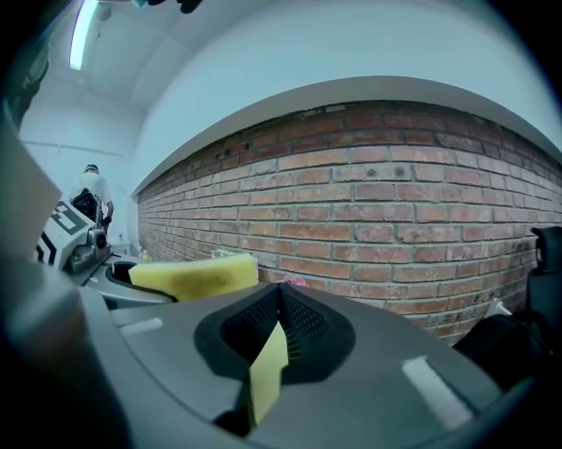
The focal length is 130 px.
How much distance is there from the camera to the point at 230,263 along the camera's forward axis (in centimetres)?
14.3

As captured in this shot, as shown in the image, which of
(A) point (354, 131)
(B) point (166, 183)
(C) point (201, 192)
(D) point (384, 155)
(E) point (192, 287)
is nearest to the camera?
(E) point (192, 287)

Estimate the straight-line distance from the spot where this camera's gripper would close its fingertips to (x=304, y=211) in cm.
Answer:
33.2

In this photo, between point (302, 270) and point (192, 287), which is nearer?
point (192, 287)

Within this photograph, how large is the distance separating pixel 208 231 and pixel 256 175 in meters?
0.383

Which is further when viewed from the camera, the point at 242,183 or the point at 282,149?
the point at 242,183

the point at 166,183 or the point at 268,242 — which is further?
the point at 166,183

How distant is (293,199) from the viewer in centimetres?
43.2

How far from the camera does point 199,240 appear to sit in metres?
0.662

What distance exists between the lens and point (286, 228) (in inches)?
17.54

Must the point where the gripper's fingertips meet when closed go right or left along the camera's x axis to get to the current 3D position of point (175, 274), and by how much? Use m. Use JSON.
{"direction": "left", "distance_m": 0.106}

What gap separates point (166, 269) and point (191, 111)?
2.633 ft

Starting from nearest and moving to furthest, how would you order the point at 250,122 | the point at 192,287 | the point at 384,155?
the point at 192,287 → the point at 384,155 → the point at 250,122

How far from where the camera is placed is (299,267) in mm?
428

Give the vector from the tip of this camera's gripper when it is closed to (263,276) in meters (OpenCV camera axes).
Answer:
(-0.064, 0.160, 0.382)

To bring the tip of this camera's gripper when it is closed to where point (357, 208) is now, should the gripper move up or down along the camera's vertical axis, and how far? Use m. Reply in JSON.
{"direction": "up", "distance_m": 0.092}

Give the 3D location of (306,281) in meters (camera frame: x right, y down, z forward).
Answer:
(0.080, 0.200, 0.421)

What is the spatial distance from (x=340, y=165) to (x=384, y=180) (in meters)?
0.136

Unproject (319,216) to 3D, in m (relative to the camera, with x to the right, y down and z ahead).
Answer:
(0.113, -0.017, 0.399)

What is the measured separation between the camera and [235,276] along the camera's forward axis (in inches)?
5.68

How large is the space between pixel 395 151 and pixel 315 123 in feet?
0.893

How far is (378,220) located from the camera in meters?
0.328

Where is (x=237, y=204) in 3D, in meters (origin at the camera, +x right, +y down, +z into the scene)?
(-0.186, -0.070, 0.534)

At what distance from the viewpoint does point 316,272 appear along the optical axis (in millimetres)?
406

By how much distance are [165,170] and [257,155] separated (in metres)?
0.862

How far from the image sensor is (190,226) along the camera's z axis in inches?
27.71

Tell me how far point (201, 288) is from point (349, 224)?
37.6cm
